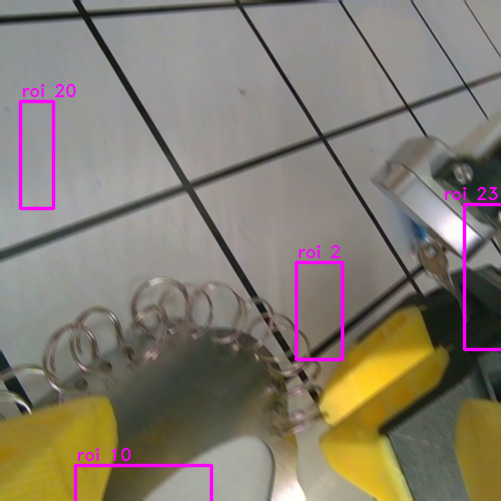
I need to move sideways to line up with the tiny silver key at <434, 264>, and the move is 3.7 inches right.
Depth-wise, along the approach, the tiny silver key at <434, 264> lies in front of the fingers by 6.8 inches.
